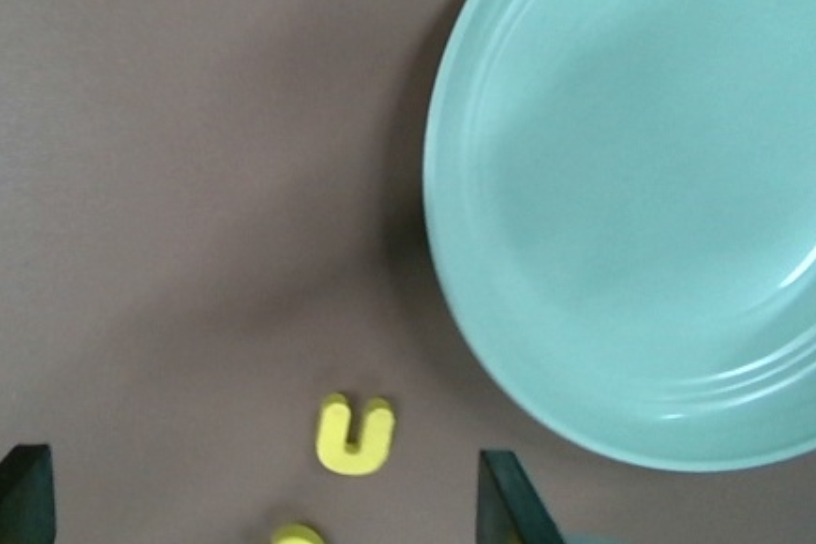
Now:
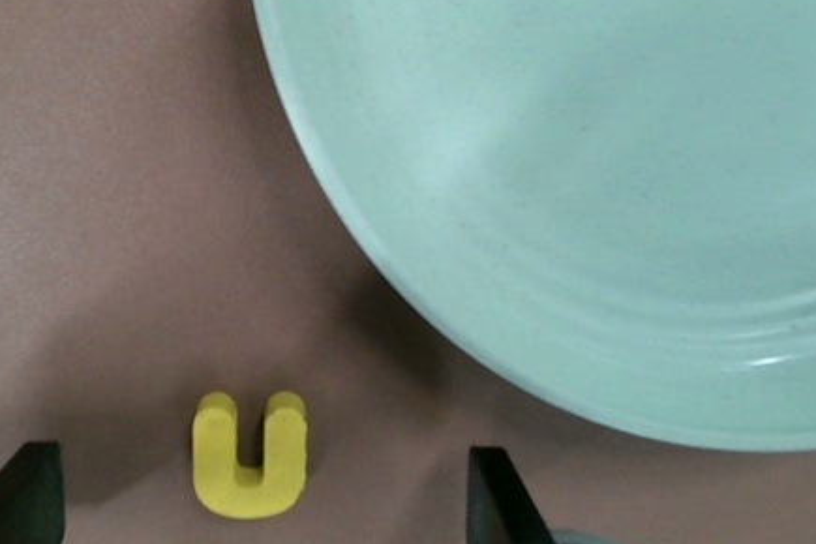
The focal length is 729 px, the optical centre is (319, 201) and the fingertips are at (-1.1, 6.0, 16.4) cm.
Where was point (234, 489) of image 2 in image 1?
[342, 454]
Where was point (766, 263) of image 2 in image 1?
[683, 356]
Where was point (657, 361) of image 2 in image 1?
[614, 409]
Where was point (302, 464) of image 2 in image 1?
[388, 444]
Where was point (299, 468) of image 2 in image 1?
[385, 446]
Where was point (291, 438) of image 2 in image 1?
[383, 427]
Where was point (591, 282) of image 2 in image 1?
[578, 355]
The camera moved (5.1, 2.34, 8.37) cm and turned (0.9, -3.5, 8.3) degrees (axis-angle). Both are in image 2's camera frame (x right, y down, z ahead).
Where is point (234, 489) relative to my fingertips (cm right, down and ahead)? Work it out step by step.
Same point in image 1: (342, 454)
Lens distortion: small
Corrected for the turn = (342, 454) rotated by (-0.9, 3.5, -8.3) degrees = (424, 459)
Shift in x = 424 - 234 = 190 px
Pixels from centre = 424 - 319 = 105 px
Depth = (focal length * move right - pixels from centre * move ahead) / shift = (729 * 5.1 - 105 * 8.37) / 190 = (3717.9 - 878.85) / 190 = 2839.05 / 190 = 14.9 cm
Right of the camera = (x - centre x) * depth / focal length = (234 - 319) * 14.9 / 729 = -1.7 cm
Down from the camera = (y - centre y) * depth / focal length = (489 - 201) * 14.9 / 729 = 5.9 cm
Offset = (right, down, depth) - fingertips = (-1.7, 5.9, 14.9) - (-1.1, 6.0, 16.4) = (-0.6, -0.1, -1.5) cm
Would the fingertips close on that exact spot? yes
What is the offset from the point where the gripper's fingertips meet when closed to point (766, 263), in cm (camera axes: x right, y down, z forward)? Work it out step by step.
Same point in image 1: (683, 356)
Lens distortion: small
Corrected for the turn = (683, 356) rotated by (-0.9, 3.5, -8.3) degrees = (762, 314)
Shift in y = 314 - 263 = 51 px
Pixels from centre = 314 - 201 = 113 px
Depth = (focal length * move down - pixels from centre * move ahead) / shift = (729 * 2.34 - 113 * 8.37) / 51 = (1705.86 - 945.81) / 51 = 760.05 / 51 = 14.9 cm
Right of the camera = (x - centre x) * depth / focal length = (766 - 319) * 14.9 / 729 = 9.1 cm
Down from the camera = (y - centre y) * depth / focal length = (263 - 201) * 14.9 / 729 = 1.3 cm
Offset = (right, down, depth) - fingertips = (9.1, 1.3, 14.9) - (-1.1, 6.0, 16.4) = (10.2, -4.7, -1.5) cm
Would the fingertips close on that exact spot? no
